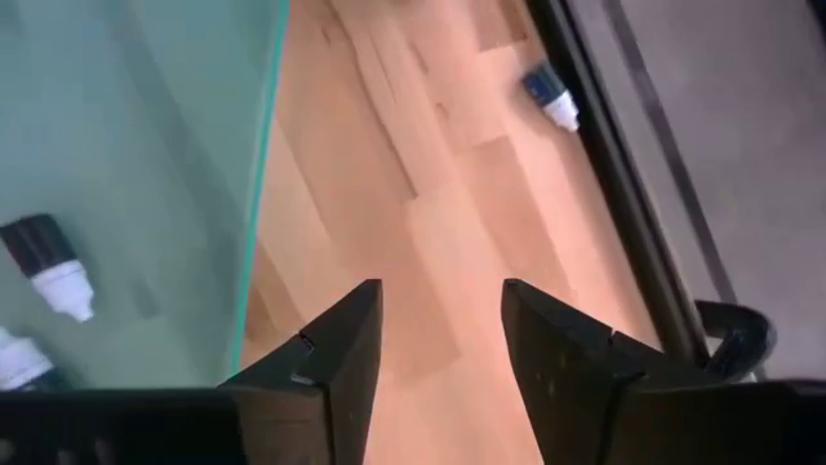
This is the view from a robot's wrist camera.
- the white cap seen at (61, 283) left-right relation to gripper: left
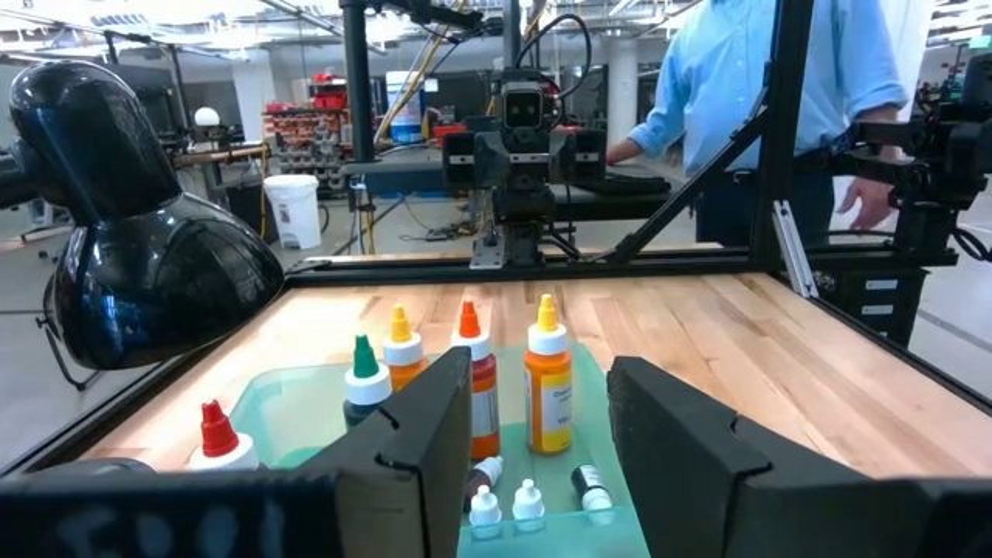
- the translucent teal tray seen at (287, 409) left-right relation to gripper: left
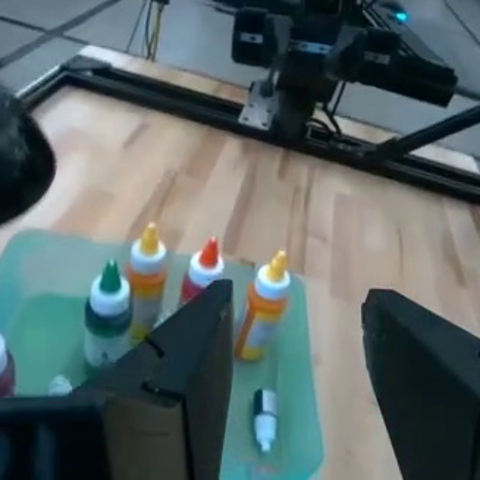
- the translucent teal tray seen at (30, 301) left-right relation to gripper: left
